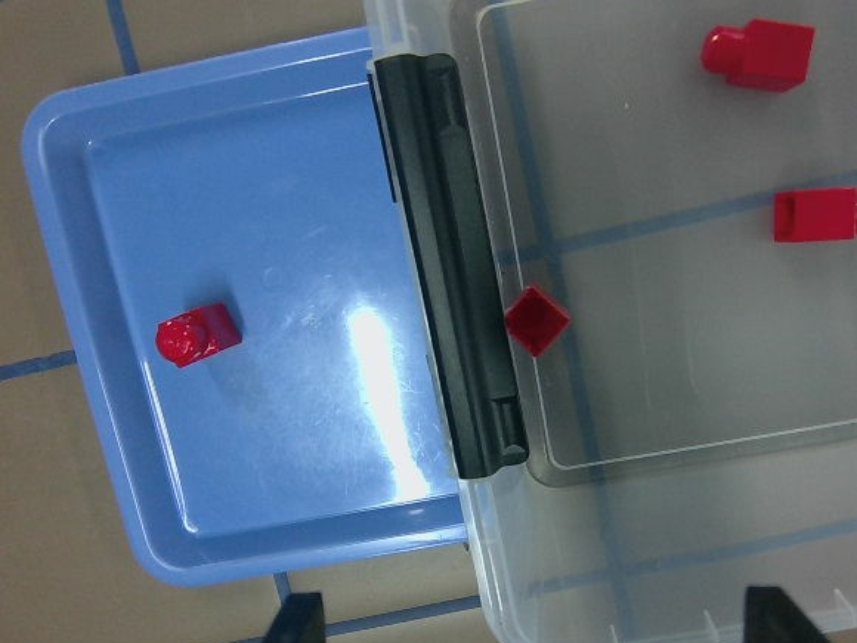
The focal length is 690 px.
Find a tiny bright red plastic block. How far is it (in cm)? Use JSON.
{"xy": [537, 318], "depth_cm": 40.3}
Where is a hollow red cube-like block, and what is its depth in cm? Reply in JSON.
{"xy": [763, 55], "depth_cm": 39.6}
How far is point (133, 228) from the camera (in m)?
0.46
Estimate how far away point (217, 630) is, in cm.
50.4
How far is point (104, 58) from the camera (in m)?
0.44
